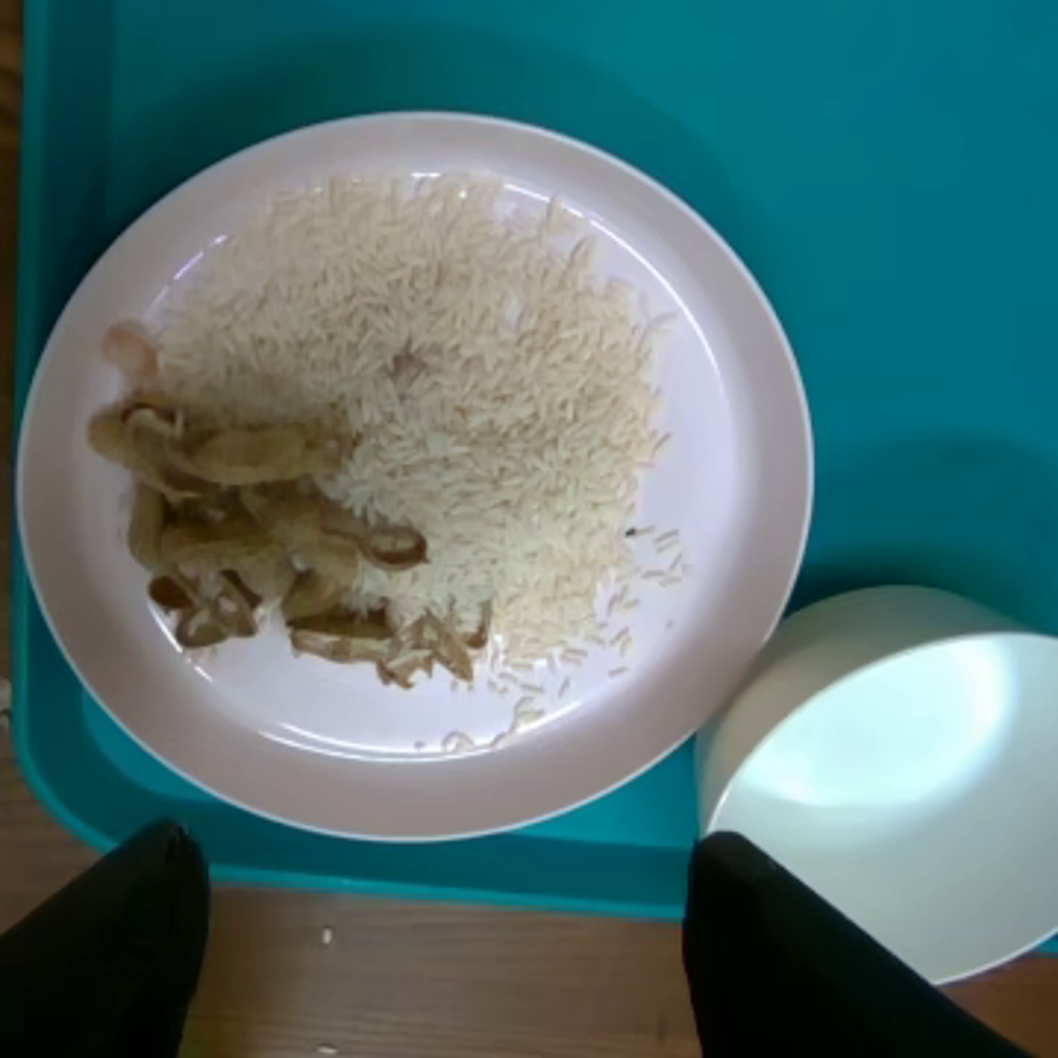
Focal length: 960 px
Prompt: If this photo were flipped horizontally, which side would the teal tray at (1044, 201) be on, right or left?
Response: left

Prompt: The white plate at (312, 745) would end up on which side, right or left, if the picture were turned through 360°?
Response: left

